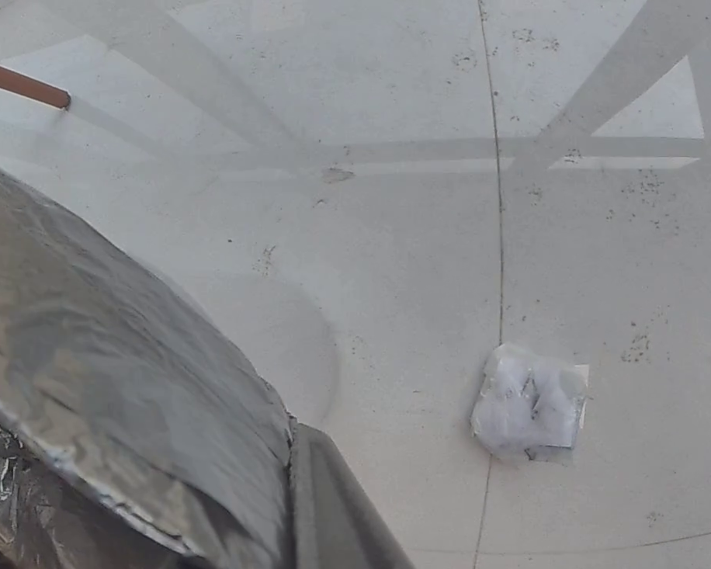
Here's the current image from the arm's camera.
Q: What's the distance from my viewpoint to pixel (619,169)?
A: 357 millimeters or so.
Q: Could you estimate how far pixel (205,171) is from the camera?
A: Somewhere near 427 millimeters.
Q: Need depth of pixel (404,319) from the camera.
A: Somewhere near 402 millimeters.
Q: depth of pixel (8,95)
A: 489 millimeters, roughly.
Q: Quick one: depth of pixel (204,201)?
A: 429 millimeters.
Q: Depth of pixel (508,511) from the viewer?
A: Roughly 396 millimeters from the viewpoint.
Q: In this picture, how far from the camera is pixel (461,379)?
A: It's about 397 millimeters away.
